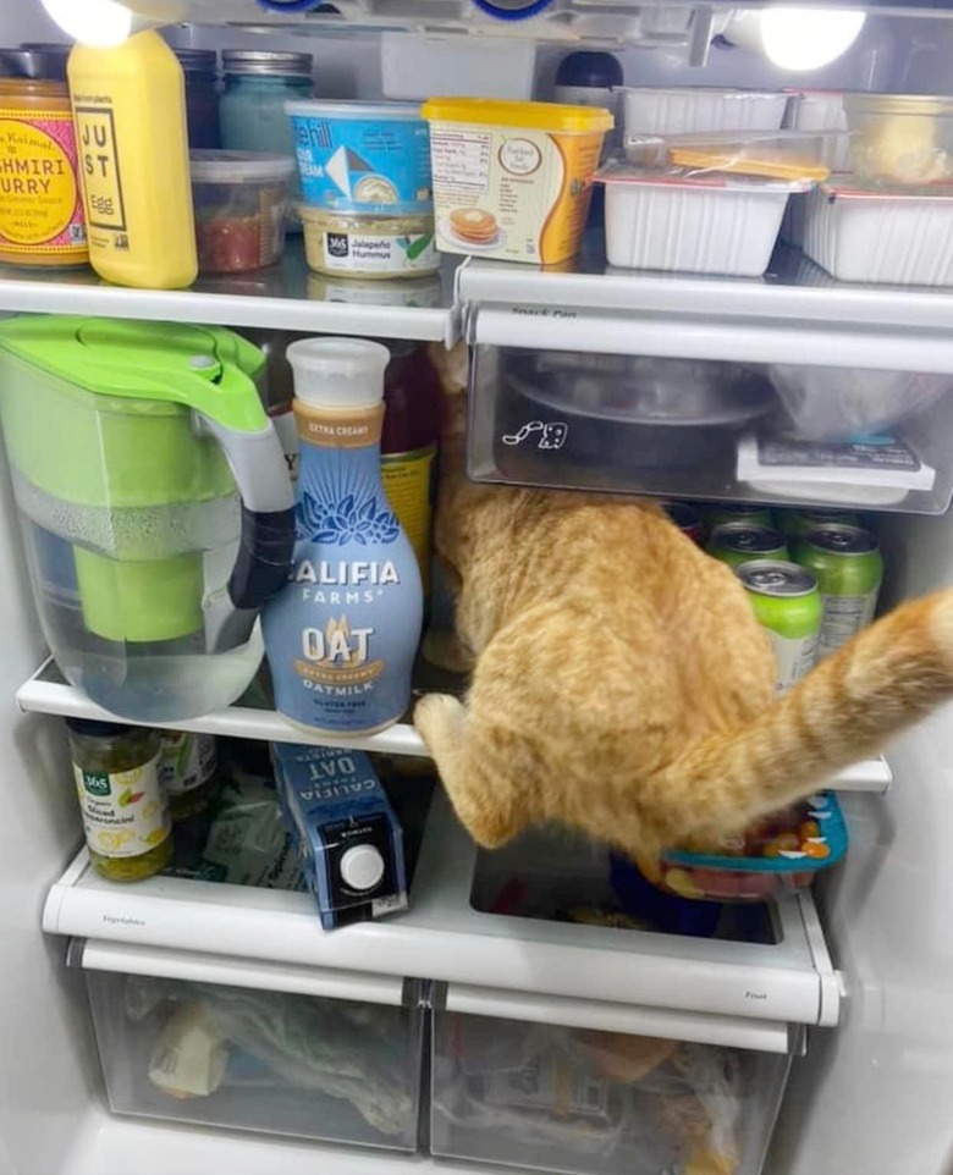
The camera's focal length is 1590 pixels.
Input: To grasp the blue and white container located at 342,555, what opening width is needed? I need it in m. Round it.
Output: roughly 0.08 metres
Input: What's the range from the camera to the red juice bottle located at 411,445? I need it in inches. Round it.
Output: roughly 47 inches
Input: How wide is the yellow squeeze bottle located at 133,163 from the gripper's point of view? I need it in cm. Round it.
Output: roughly 7 centimetres
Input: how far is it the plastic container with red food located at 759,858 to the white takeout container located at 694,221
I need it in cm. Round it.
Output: roughly 49 centimetres
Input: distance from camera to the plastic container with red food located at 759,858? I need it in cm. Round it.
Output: roughly 123 centimetres
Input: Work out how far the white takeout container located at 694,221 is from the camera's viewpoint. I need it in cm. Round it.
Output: roughly 104 centimetres
